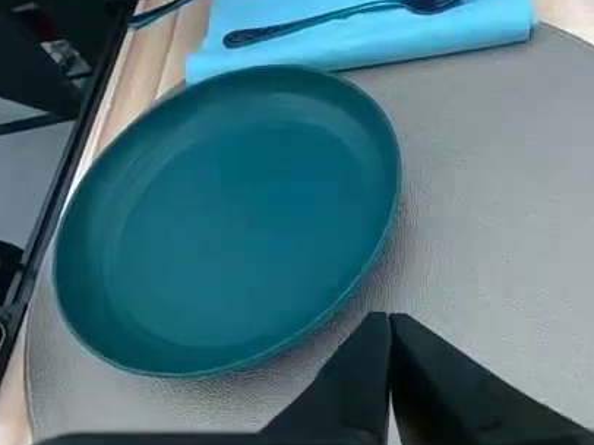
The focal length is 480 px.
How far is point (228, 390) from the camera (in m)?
0.23
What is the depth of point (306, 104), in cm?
29.2
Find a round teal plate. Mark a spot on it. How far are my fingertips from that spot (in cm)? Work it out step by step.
Where the fingertips would meet: pixel (387, 329), depth ≈ 10.9 cm
Round teal plate: pixel (226, 223), depth ≈ 27.4 cm
Ahead = object depth - fingertip depth = 27.4 - 10.9 = 16.5 cm
Right of the fingertips ≈ -7.7 cm
Down from the fingertips ≈ -3.3 cm
Distance = √(ahead² + right² + down²) = √(16.5² + (-7.7)² + (-3.3)²) = 18.5 cm
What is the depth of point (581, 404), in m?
0.19
